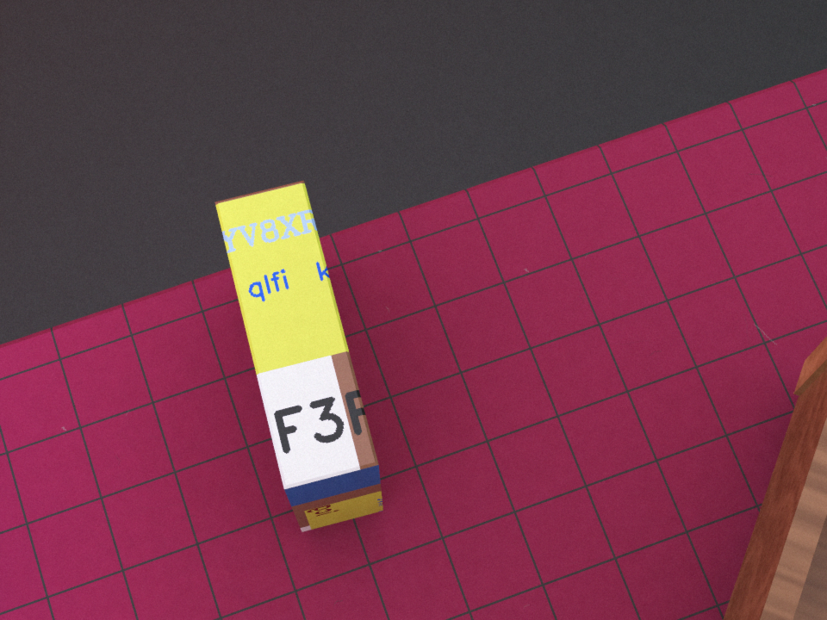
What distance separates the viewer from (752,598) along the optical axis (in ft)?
1.337

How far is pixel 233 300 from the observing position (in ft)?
1.601

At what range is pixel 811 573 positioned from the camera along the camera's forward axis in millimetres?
444

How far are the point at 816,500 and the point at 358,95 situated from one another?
47.23 inches

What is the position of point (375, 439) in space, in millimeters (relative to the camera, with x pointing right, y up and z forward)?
(-12, -42, 473)

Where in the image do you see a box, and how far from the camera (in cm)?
[301, 356], 40.9 cm

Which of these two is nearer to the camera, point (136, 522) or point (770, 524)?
point (770, 524)

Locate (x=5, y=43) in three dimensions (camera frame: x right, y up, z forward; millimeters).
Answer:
(-438, 286, 1568)

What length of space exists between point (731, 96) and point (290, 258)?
1211 mm

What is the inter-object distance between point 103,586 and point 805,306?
0.246 metres

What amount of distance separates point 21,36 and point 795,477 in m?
1.317

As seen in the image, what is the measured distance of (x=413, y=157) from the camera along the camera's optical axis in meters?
1.527

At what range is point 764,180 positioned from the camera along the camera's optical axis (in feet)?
1.647

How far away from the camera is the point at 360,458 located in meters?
0.400

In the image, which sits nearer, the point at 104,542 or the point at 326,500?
the point at 326,500

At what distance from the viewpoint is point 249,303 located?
41.4 cm

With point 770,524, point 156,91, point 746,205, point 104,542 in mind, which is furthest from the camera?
point 156,91

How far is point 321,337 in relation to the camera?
41.1 centimetres
